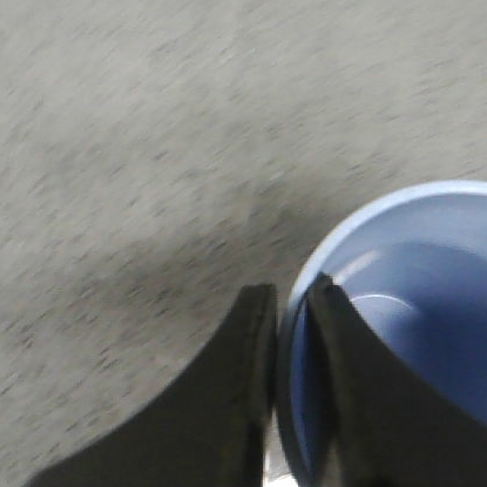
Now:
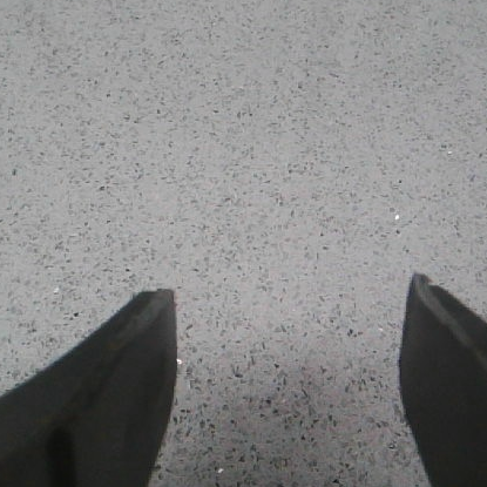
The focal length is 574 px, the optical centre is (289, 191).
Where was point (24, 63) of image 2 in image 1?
out of view
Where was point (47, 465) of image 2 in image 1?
on the gripper
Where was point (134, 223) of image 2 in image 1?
out of view
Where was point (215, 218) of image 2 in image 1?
out of view
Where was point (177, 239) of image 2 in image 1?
out of view
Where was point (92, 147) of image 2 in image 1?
out of view
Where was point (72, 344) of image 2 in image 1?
out of view
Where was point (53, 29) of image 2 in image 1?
out of view
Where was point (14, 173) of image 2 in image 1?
out of view
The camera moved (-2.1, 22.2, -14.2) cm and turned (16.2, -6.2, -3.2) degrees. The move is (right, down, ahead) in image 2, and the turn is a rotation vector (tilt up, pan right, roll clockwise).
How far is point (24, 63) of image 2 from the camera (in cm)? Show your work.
Match in image 1: out of view, so can't triangulate
Depth by eye ≈ 35.3 cm
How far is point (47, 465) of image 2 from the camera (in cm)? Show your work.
Match in image 1: it moves with the camera, so can't triangulate
Depth by eye ≈ 6.8 cm
